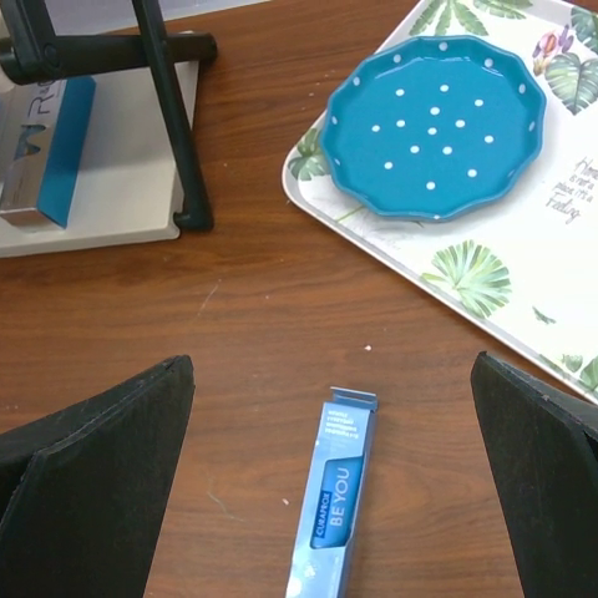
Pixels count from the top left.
Which half of a mirrored copy of this photo contains the blue dish @ (434, 127), left or right?
Left.
If the camera pans right, does the blue dish @ (434, 127) leave the frame earlier or later than whatever is at the centre right now?
Later.
Would a small pan to the right move the floral tray @ (592, 267) closer to the edge of the picture?
No.
